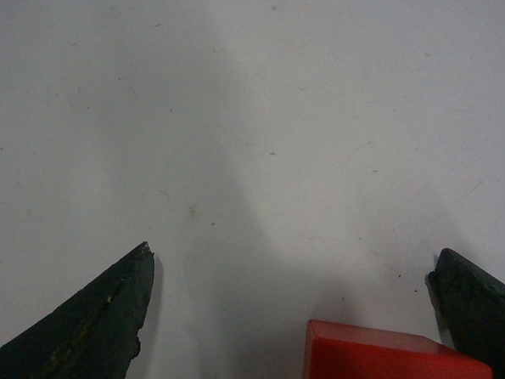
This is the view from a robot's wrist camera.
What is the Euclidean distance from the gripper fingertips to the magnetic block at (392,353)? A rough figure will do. 4 centimetres
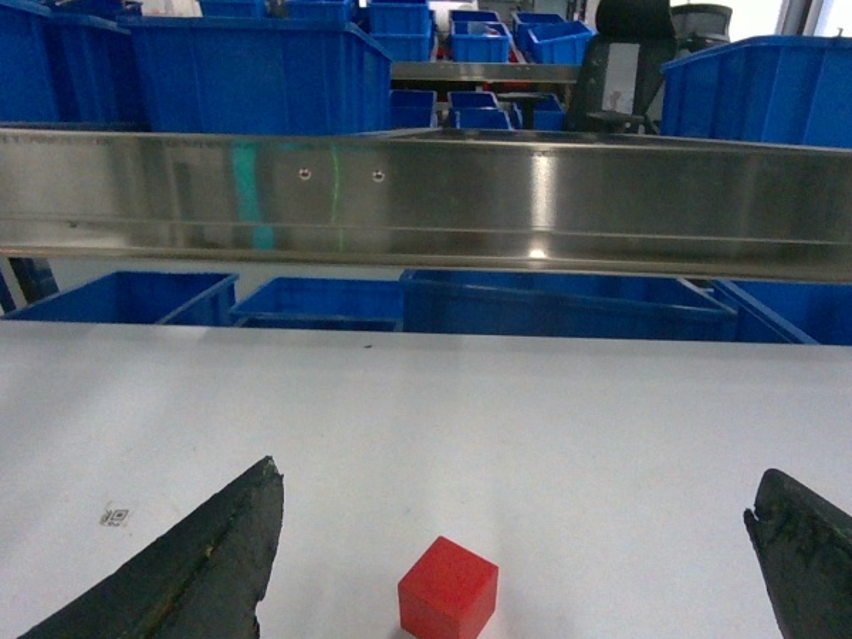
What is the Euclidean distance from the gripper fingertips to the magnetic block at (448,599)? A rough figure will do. 18 centimetres
